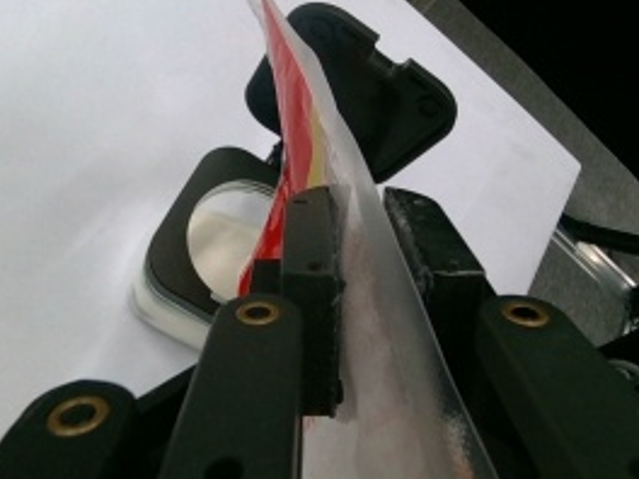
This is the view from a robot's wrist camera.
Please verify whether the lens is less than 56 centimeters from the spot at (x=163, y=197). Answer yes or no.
Yes.
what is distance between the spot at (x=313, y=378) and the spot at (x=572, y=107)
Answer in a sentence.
It comes to 134.2 centimeters.
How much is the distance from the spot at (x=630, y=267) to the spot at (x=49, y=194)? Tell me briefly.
Around 151.8 centimeters, point to point.
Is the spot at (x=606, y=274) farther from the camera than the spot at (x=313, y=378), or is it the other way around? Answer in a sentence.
It's the spot at (x=606, y=274).
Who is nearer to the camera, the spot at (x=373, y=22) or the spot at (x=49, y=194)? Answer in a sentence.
The nearer one is the spot at (x=49, y=194).
